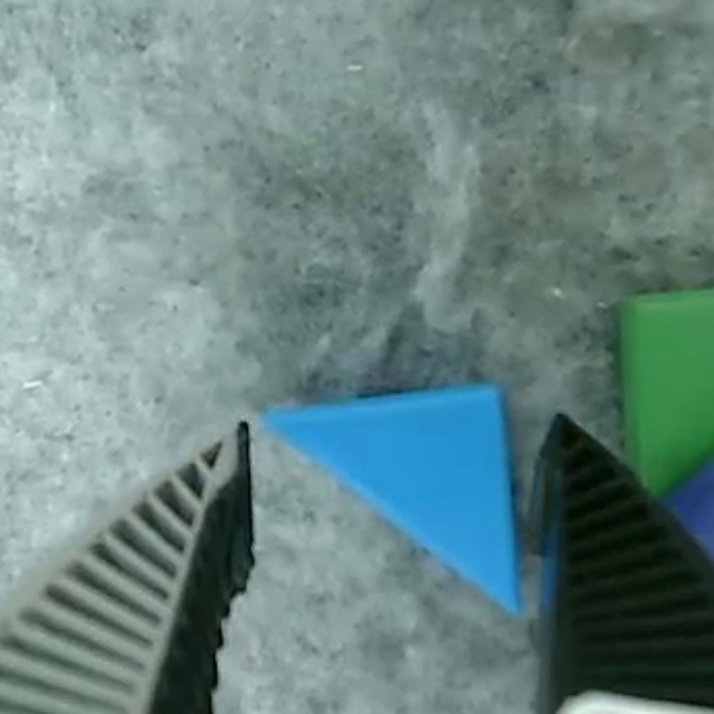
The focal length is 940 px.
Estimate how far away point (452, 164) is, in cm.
13.1
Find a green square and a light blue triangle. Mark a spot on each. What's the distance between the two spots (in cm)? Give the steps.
Green square: pixel (710, 357), depth ≈ 12.8 cm
Light blue triangle: pixel (425, 456), depth ≈ 12.9 cm
Offset across the image ≈ 4.1 cm
Depth offset = 12.9 - 12.8 = 0.1 cm
Total distance = sqrt(offset across the image^2 + depth offset^2) = sqrt(4.1^2 + 0.1^2) = 4.1 cm
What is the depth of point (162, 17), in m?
0.127
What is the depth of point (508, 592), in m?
0.132
